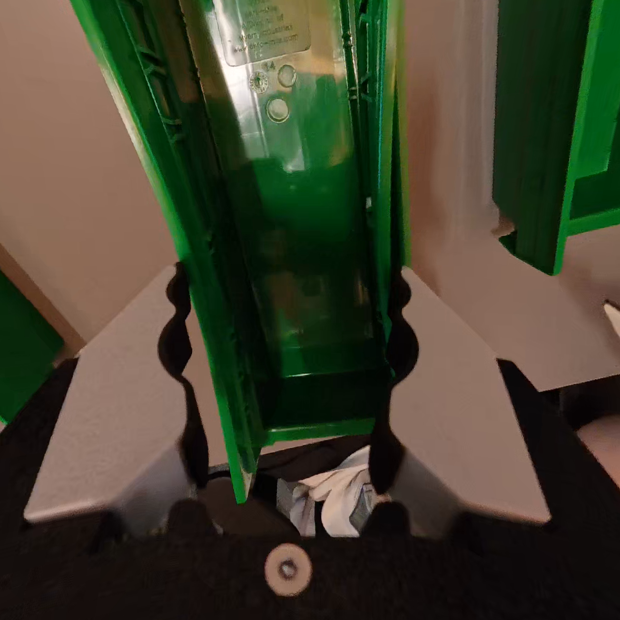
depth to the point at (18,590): 5.0 cm
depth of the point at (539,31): 18.9 cm
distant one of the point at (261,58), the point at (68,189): The point at (68,189)
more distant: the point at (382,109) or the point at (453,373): The point at (382,109)
